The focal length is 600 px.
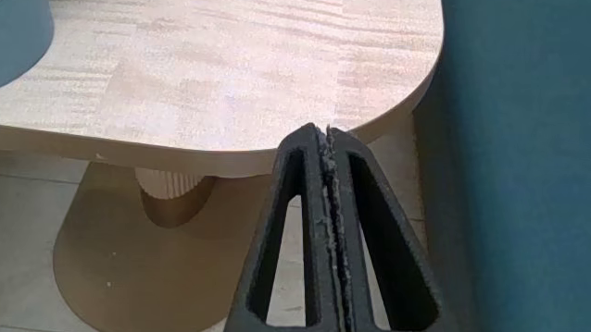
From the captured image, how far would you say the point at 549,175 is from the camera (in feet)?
2.453

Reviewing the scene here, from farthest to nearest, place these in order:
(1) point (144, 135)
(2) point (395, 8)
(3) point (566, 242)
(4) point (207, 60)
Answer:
1. (3) point (566, 242)
2. (2) point (395, 8)
3. (4) point (207, 60)
4. (1) point (144, 135)

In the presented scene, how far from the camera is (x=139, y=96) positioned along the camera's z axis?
340mm

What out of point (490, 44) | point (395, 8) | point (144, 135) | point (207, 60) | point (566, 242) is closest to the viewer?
point (144, 135)

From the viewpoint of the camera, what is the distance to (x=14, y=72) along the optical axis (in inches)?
13.32

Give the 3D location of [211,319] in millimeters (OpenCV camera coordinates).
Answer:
(-142, 260, 1008)

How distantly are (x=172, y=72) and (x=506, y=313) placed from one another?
0.450m

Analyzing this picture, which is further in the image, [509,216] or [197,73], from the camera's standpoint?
[509,216]

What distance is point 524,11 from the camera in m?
0.979

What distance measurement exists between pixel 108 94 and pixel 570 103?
2.283ft

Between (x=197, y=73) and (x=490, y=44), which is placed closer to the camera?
(x=197, y=73)

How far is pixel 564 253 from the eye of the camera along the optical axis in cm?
67.0

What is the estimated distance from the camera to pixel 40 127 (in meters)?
0.317

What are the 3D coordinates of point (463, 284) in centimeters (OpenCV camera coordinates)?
(19.7, 13.9, 71.3)

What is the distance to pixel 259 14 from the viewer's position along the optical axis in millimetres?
403

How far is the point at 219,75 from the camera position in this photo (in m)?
0.358

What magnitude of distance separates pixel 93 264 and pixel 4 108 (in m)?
0.781

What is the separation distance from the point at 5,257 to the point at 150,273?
0.269 metres

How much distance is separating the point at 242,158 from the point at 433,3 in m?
0.199

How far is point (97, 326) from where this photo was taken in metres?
0.979

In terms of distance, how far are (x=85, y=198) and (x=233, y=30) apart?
85.3cm

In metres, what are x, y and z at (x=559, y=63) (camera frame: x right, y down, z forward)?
(0.384, -0.150, 0.896)
